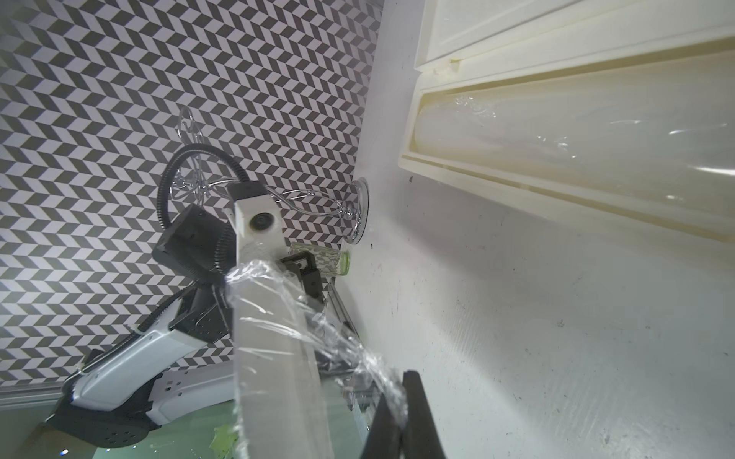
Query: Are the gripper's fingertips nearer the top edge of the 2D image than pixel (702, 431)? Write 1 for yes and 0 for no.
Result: 1.
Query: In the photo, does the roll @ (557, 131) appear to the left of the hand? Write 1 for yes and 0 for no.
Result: 0
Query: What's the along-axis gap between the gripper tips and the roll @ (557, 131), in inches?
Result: Something like 4.0 inches.
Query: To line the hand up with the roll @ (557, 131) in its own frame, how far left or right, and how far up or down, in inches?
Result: Move the gripper 4.1 inches to the right and 2.8 inches up.
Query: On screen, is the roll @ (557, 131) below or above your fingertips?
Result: The roll @ (557, 131) appears above the fingertips in the image.
